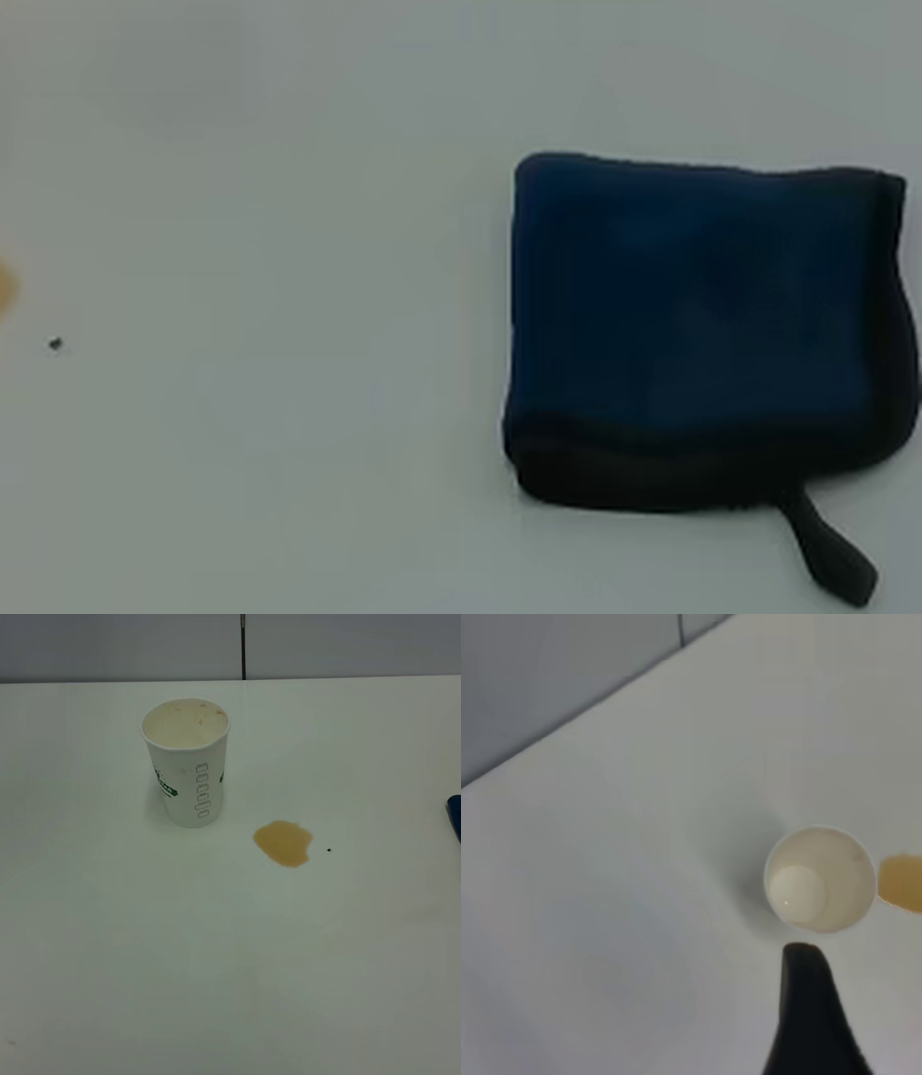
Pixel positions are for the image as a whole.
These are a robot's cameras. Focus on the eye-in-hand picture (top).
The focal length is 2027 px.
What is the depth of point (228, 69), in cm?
66.0
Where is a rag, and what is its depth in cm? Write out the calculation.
Location: (700, 325)
Opposite edges: (508, 369), (918, 389)
Size in pixels = sqrt((918 - 508)**2 + (389 - 369)**2) = 410 px
True size ~ 11.4 cm
Depth = focal length * true size / size in pixels = 2027 * 11.4 / 410 = 56.4 cm
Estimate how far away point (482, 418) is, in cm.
58.0
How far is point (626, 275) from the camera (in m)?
0.579
